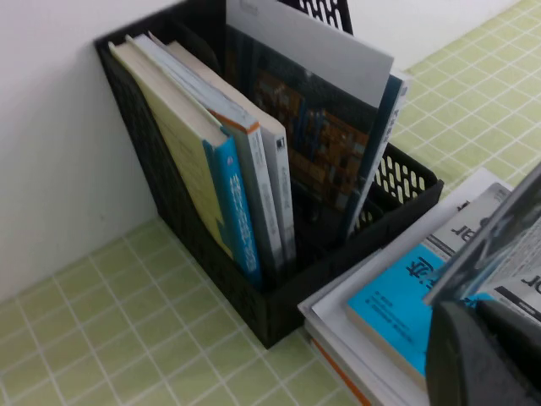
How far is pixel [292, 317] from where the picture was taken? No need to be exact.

550 millimeters or so.

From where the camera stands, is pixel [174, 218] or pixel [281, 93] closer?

Closer: pixel [281, 93]

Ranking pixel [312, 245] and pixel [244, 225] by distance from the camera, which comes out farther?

Pixel [312, 245], by depth.

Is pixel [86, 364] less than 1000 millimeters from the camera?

Yes

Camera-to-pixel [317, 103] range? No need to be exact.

About 500 millimeters from the camera.

